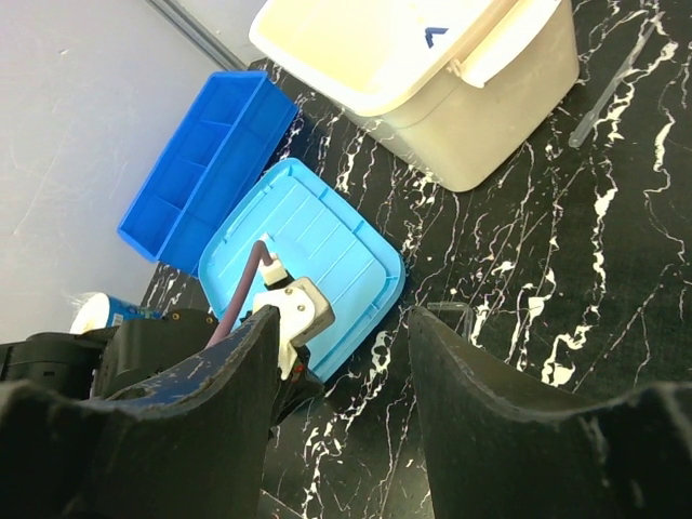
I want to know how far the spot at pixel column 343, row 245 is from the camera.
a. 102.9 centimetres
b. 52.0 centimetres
b.
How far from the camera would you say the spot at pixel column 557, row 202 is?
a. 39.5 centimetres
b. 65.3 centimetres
a.
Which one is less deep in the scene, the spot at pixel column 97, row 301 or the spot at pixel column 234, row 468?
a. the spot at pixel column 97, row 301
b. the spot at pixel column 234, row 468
b.
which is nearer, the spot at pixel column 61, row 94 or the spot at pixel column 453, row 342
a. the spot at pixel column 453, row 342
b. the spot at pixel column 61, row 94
a.
